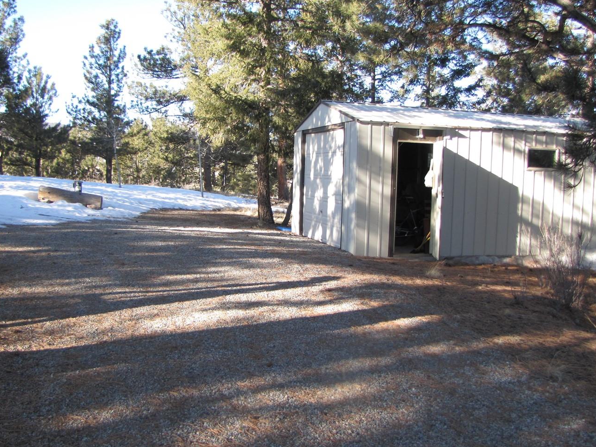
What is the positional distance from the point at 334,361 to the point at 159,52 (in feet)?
69.9

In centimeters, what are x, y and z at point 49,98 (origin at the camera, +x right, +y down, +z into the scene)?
(-1352, -680, 2841)

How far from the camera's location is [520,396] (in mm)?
3769

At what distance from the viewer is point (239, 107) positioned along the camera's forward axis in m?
13.0

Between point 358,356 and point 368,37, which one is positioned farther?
point 368,37

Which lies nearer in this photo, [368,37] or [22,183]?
[368,37]

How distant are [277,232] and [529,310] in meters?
7.02

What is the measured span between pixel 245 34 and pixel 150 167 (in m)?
23.4

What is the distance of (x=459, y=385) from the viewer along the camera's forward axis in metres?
3.87

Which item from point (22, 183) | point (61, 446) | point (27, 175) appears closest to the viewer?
point (61, 446)

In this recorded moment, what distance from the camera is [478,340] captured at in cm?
487

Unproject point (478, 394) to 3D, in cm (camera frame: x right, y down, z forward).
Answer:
(127, 121, 375)

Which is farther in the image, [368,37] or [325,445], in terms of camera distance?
[368,37]

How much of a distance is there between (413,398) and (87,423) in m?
2.07

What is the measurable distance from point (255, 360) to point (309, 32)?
34.3 feet

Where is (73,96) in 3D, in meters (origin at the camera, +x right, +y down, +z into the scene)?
(-13.06, -7.35, 30.40)

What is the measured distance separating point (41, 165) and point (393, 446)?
38.6 m

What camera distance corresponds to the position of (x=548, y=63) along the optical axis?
8626 mm

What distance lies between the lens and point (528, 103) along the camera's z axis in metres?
16.9

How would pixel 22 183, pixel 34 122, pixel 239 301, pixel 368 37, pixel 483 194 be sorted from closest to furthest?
pixel 239 301, pixel 368 37, pixel 483 194, pixel 22 183, pixel 34 122

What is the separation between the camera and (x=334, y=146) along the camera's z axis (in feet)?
33.0

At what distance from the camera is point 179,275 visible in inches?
255

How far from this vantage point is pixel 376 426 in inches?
125
